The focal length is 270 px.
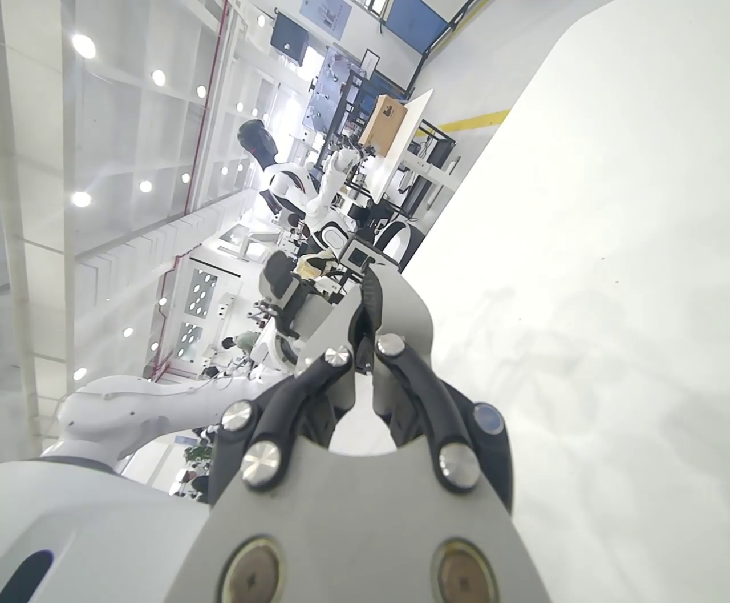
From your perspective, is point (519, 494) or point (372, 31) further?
point (372, 31)

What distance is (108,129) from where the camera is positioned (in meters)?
3.23

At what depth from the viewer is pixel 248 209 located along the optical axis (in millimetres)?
5952

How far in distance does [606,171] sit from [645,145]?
0.03 meters

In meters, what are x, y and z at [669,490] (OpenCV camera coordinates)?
(0.186, 0.127, 0.158)

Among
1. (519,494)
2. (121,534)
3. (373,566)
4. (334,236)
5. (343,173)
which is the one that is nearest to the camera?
(373,566)

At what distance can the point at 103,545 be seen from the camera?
10.48 inches

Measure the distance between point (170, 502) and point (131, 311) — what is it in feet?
18.60

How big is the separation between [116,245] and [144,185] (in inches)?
41.85

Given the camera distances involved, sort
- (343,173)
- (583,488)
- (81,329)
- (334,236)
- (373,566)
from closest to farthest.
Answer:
(373,566) < (583,488) < (343,173) < (334,236) < (81,329)

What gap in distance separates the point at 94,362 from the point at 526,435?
20.107 ft

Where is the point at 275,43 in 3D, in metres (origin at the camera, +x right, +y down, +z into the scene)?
(-1.542, -3.956, 4.167)

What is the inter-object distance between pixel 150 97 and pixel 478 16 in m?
4.37

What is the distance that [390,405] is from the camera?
8.9cm

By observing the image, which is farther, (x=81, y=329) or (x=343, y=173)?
(x=81, y=329)

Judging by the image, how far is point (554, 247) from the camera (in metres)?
0.29

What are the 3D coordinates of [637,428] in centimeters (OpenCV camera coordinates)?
(18.9, 10.0, 18.2)

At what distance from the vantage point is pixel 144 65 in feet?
11.01

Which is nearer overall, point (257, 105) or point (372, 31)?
point (372, 31)

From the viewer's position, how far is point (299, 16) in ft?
13.16

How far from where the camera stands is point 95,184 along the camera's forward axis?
130.39 inches

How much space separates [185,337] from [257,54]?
218.81 inches

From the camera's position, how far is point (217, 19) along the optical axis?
3991 mm
